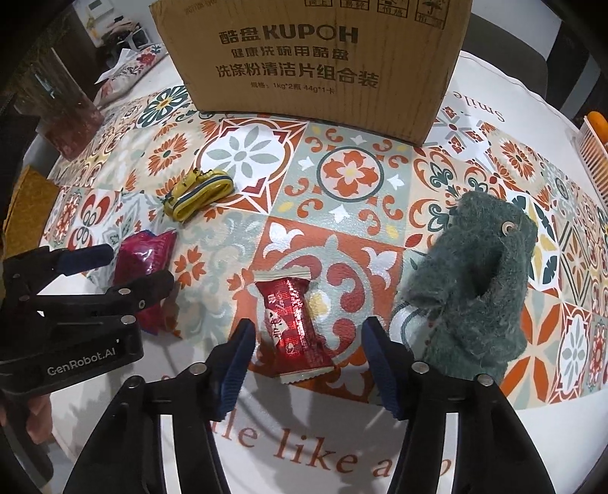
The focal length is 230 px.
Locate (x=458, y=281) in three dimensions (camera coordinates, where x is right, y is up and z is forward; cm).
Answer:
(8.4, -1.1, 11.1)

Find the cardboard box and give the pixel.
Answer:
(304, 57)

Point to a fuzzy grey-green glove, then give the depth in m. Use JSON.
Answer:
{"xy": [475, 281], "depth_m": 0.109}

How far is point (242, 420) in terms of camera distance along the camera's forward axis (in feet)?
0.393

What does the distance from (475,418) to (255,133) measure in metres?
0.235

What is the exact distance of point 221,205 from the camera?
0.539 feet

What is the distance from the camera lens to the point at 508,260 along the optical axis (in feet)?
0.255

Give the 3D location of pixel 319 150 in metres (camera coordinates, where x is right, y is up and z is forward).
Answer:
(0.009, 0.088, 0.171)

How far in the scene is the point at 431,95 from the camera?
0.363ft

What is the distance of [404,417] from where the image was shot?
2.49 inches

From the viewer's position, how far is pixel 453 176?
0.157 metres

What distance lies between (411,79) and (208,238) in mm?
179

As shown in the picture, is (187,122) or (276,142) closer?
(276,142)

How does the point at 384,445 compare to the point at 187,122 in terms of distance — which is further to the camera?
the point at 187,122

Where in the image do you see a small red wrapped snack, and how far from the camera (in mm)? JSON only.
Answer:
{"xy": [293, 327], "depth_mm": 117}

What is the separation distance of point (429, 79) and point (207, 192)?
0.170 m

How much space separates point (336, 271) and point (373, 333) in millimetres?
52

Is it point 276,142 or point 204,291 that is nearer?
point 204,291

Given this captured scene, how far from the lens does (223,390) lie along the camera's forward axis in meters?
0.071

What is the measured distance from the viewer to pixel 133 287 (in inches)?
3.94
